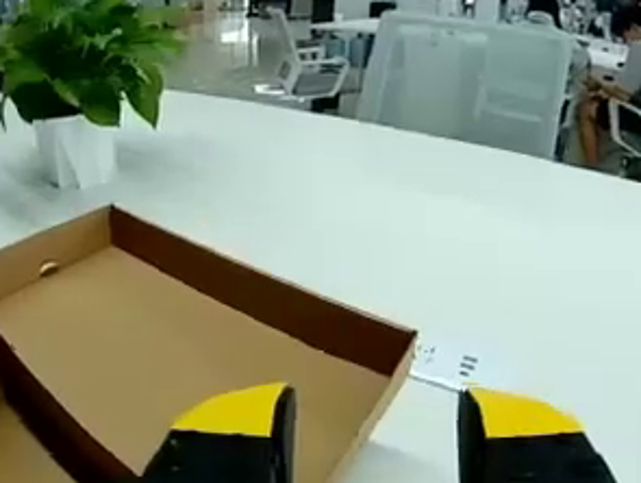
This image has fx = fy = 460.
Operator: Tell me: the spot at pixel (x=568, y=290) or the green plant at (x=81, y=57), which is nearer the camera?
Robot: The spot at pixel (x=568, y=290).
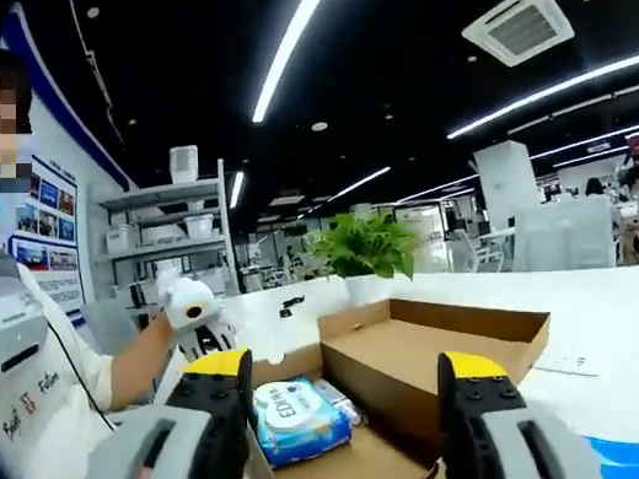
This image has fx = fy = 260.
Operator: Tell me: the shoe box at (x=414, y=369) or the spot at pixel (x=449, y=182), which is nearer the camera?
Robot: The shoe box at (x=414, y=369).
